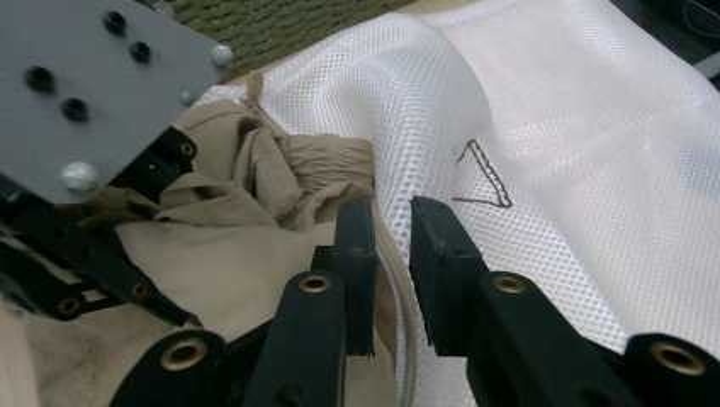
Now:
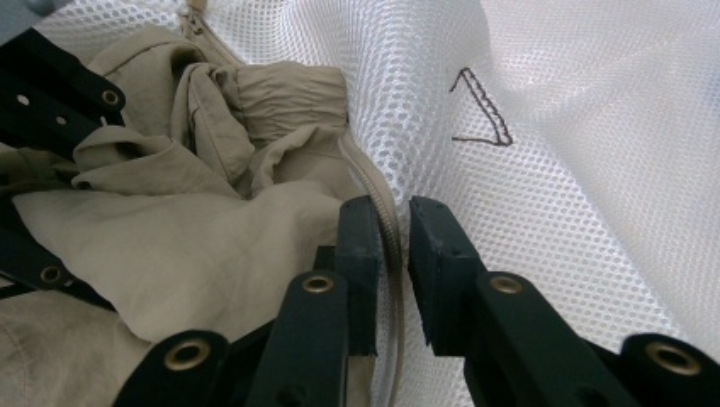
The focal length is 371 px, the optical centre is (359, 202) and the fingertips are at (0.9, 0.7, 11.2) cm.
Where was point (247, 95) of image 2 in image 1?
[295, 156]
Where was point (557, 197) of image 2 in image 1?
[549, 254]
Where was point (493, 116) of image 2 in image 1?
[495, 181]
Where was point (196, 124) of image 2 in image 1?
[257, 171]
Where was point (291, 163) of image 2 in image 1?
[329, 210]
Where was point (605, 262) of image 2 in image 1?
[590, 312]
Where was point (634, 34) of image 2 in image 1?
[612, 114]
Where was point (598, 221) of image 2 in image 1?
[584, 276]
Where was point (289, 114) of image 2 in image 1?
[327, 172]
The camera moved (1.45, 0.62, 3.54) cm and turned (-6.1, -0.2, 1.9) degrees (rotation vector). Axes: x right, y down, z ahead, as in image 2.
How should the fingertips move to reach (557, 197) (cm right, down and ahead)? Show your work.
In image 1: (549, 254)
Lens distortion: small
Corrected for the turn = (549, 254) rotated by (6.1, 0.2, -1.9) degrees = (550, 208)
Parallax in y = 208 - 197 = 11 px
Pixels from centre = 208 - 202 = 6 px
Depth = (focal length * move down - pixels from centre * move ahead) / parallax = (371 * 0.62 - 6 * 3.54) / 11 = (230.02 - 21.24) / 11 = 208.78 / 11 = 19.0 cm
Right of the camera ≈ 10.3 cm
Down from the camera ≈ -0.3 cm
Offset = (right, down, depth) - fingertips = (10.3, -0.3, 19.0) - (0.9, 0.7, 11.2) = (9.4, -1.0, 7.8) cm
If I closed now, would that point be between the fingertips? no
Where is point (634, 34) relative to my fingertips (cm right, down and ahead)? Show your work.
In image 1: (612, 114)
Lens distortion: small
Corrected for the turn = (612, 114) rotated by (6.1, 0.2, -1.9) degrees = (619, 62)
Parallax in y = 62 - 34 = 28 px
Pixels from centre = 62 - 202 = -140 px
Depth = (focal length * move down - pixels from centre * move ahead) / parallax = (371 * 0.62 - (-140) * 3.54) / 28 = (230.02 - (-495.6)) / 28 = 725.62 / 28 = 25.9 cm
Right of the camera ≈ 19.4 cm
Down from the camera ≈ -11.9 cm
Offset = (right, down, depth) - fingertips = (19.4, -11.9, 25.9) - (0.9, 0.7, 11.2) = (18.5, -12.6, 14.7) cm
If I closed now, would that point be between the fingertips? no
